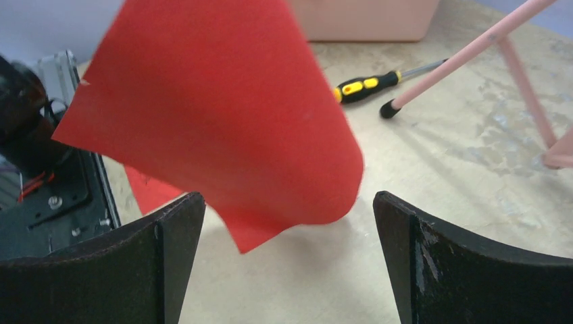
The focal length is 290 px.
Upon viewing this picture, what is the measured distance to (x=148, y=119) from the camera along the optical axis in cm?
16.7

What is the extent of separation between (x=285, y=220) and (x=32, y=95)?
305 mm

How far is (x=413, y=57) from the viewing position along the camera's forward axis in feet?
1.54

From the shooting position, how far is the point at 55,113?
44.0 cm

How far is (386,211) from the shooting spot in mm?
131

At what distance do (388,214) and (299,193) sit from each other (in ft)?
0.36

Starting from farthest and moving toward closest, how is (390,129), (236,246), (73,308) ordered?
(390,129) → (236,246) → (73,308)

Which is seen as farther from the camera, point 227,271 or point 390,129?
point 390,129

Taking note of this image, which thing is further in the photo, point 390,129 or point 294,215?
point 390,129

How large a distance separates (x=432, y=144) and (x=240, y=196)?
249mm

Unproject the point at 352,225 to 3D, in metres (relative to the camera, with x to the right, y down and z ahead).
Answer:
(0.063, 0.061, 0.306)

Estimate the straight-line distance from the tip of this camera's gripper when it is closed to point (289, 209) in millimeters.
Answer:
110

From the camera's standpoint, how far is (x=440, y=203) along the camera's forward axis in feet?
1.02

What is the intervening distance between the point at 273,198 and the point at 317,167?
49 mm

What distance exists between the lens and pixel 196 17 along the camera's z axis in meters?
0.13

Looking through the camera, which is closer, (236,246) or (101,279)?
(101,279)

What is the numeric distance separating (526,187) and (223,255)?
33.1 cm

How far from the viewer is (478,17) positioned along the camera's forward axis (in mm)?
525

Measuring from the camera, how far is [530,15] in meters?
0.23

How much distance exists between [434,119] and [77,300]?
1.341 ft

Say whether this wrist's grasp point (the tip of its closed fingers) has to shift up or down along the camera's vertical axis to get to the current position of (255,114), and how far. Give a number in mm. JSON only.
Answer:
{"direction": "up", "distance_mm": 46}

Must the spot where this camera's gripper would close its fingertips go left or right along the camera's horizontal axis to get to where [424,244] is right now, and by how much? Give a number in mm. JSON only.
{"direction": "right", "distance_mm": 45}

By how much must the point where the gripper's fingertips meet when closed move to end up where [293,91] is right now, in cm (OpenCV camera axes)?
(0.3, -6.0, 2.6)

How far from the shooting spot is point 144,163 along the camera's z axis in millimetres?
211

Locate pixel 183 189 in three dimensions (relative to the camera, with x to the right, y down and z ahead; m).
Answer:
(-0.095, 0.020, 0.257)

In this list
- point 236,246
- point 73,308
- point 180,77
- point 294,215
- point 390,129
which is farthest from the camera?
point 390,129

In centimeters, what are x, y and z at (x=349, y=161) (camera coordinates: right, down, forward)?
(4.5, -0.4, 23.4)
